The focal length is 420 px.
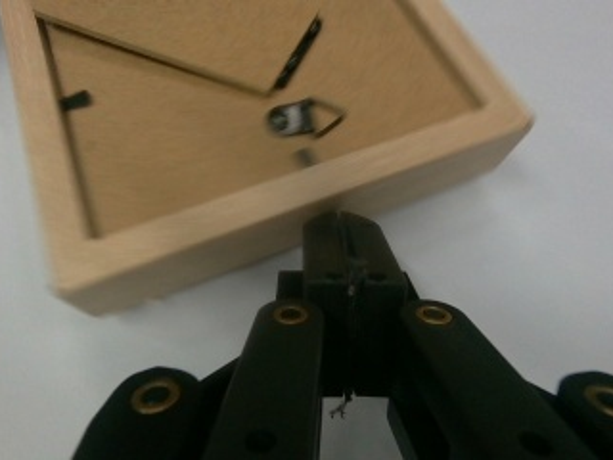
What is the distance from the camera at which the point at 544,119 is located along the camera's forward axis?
149 mm

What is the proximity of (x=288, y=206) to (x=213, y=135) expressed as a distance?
0.156 ft

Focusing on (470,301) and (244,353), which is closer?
(244,353)

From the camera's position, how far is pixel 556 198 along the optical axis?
13.6 centimetres

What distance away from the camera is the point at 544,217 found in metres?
0.133

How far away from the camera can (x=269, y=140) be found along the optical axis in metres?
0.118

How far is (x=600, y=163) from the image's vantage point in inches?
5.61

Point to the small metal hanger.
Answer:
(303, 117)

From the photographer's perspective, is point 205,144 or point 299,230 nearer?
point 299,230

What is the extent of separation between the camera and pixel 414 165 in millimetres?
108

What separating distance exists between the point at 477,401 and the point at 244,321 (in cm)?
7.2

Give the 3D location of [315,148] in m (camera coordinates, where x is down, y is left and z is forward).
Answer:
(-0.024, -0.002, 0.122)

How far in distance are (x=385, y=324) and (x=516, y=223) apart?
3.11 inches

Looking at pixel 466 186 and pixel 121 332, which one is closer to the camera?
pixel 121 332

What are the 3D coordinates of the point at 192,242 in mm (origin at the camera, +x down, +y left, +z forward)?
(3, 26, 95)

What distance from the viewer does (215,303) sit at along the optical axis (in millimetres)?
115

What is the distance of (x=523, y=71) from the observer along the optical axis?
0.157 m

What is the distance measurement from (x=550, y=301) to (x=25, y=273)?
0.491 ft
